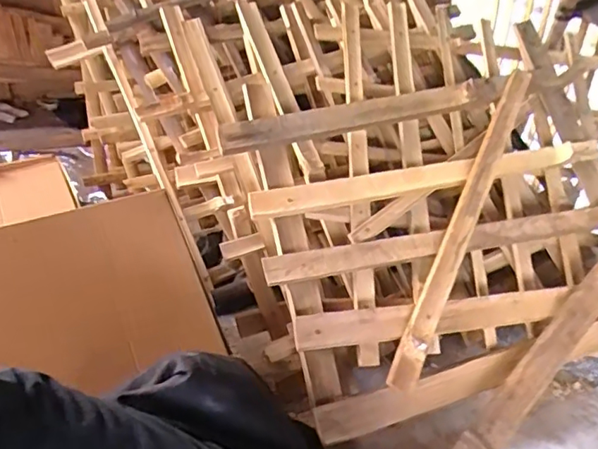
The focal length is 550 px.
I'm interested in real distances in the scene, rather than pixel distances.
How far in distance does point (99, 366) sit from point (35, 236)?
17.2 centimetres

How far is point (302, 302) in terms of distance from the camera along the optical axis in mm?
640

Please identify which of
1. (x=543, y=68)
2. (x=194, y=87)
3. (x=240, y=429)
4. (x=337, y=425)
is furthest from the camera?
(x=543, y=68)

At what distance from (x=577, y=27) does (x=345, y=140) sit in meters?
1.376

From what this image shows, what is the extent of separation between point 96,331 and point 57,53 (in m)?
0.435

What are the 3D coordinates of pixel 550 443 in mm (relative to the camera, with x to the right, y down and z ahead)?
(282, 246, 622)

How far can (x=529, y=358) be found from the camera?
2.108 ft

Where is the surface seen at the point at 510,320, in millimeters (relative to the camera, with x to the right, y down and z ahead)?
(258, 117, 676)

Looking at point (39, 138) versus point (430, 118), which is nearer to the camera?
point (430, 118)

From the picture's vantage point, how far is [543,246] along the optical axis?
0.778 metres

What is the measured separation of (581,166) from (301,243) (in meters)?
0.426

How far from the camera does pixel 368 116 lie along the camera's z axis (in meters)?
0.728

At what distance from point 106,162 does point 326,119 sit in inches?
19.87

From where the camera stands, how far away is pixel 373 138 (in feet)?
2.685

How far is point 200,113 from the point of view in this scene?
0.767 metres

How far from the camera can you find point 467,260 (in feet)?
2.351

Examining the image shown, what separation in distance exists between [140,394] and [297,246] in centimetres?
29.0

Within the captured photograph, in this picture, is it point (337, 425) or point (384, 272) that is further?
point (384, 272)

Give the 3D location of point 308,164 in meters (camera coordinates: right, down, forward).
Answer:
(0.012, -0.078, 0.721)

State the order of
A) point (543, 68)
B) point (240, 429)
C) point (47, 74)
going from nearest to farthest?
point (240, 429) < point (543, 68) < point (47, 74)

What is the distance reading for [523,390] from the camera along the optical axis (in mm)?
618

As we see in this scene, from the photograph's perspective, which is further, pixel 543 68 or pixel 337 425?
pixel 543 68

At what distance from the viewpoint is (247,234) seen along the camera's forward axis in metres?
0.732
